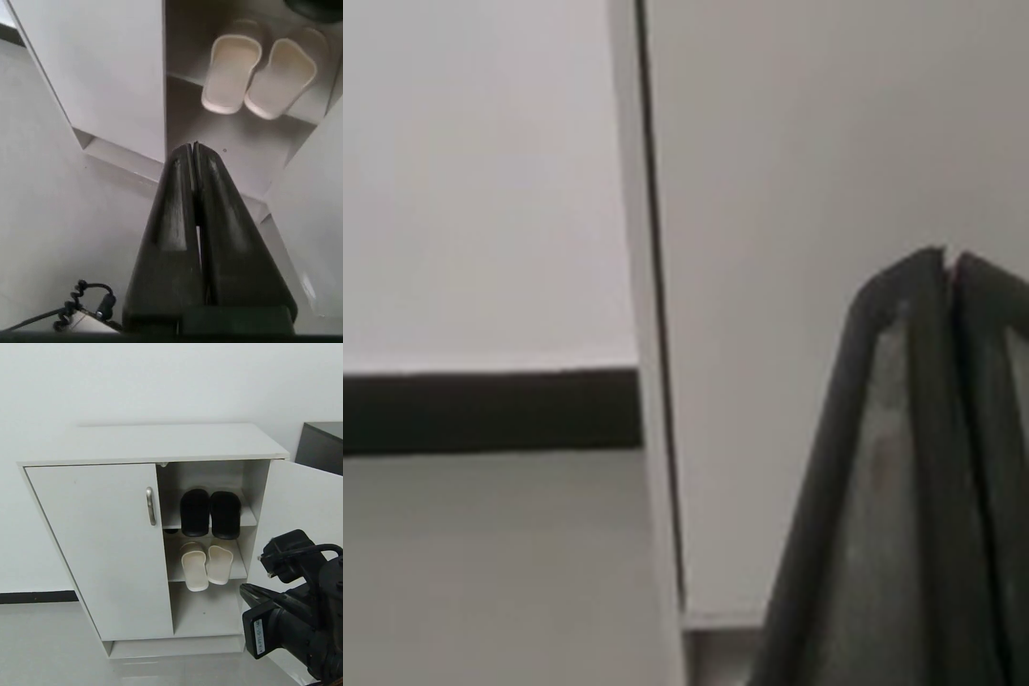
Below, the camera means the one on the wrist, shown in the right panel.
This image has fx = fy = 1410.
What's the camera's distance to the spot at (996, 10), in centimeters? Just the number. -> 53.6
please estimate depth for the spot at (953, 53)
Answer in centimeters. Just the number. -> 54.8
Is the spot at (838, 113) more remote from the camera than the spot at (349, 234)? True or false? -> False.
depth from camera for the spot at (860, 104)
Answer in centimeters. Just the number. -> 56.0
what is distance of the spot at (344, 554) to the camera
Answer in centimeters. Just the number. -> 104.0
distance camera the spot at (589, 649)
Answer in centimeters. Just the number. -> 97.3
